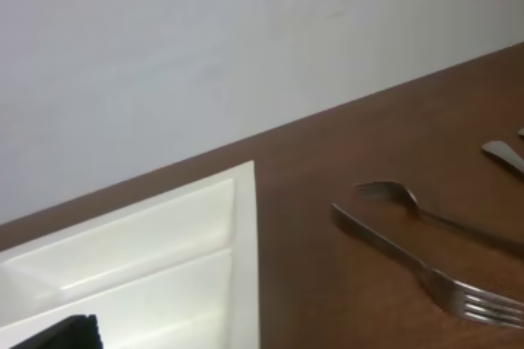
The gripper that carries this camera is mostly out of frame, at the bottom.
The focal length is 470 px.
L/R offset from the gripper to the slim metal handle at (498, 149) (inches; count right as positive) = 6.1
lateral correction for the thin metal utensil at (473, 304) = right
fingertips to the slim metal handle at (498, 149) along approach axis (inches) = 12.6
